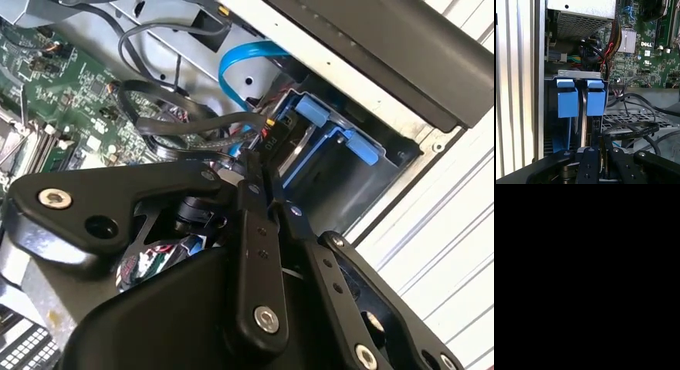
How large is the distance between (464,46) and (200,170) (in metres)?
0.123

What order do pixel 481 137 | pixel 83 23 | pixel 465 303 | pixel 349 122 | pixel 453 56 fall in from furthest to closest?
pixel 465 303 > pixel 83 23 > pixel 481 137 > pixel 349 122 > pixel 453 56

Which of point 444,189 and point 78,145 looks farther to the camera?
point 78,145

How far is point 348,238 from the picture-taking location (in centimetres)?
15.5

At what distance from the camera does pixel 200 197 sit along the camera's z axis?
106mm

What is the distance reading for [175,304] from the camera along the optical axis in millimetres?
67

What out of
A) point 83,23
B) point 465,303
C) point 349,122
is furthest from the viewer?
point 465,303

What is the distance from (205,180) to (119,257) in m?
0.046

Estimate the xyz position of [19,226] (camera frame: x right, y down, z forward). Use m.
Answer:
(-0.049, 0.009, 0.065)

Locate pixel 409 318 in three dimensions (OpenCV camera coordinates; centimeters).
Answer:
(4.9, 4.0, 9.0)

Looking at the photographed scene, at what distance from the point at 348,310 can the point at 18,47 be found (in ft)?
1.281

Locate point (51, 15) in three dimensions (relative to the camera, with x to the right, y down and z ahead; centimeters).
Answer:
(-15.3, -13.2, 23.8)

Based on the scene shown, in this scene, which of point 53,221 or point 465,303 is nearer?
point 53,221

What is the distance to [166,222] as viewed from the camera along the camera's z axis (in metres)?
0.106

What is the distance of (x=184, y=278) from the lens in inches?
2.96

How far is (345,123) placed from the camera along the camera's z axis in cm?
15.6

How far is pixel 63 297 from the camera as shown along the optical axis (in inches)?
2.48

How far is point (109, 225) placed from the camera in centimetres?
7.3

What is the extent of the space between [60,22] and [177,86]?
0.142 metres

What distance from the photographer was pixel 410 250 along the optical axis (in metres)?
0.322

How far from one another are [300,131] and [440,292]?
0.286 meters

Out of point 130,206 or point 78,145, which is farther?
point 78,145

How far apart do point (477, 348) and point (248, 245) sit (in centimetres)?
39.7
